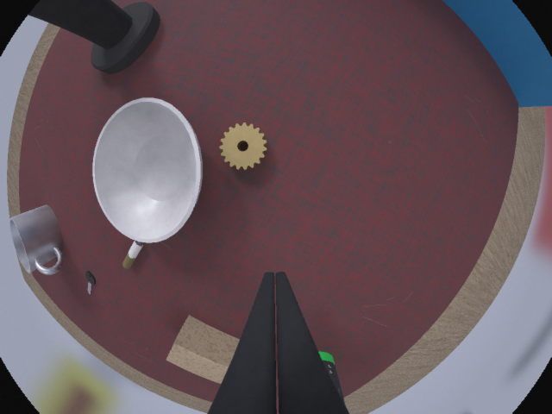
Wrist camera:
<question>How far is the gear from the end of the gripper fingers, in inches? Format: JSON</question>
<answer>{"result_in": 3.9}</answer>
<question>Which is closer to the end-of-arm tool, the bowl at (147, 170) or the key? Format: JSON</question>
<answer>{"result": "bowl"}</answer>
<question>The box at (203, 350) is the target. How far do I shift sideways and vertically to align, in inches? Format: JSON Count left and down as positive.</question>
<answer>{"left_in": 3.0, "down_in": 4.5}</answer>
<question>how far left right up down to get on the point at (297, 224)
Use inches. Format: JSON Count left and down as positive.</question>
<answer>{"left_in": -0.8, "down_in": -0.6}</answer>
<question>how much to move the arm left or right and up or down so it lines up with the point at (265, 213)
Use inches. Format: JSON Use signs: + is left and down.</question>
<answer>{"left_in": 0.3, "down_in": -1.0}</answer>
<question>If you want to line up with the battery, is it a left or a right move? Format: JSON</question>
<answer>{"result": "left"}</answer>
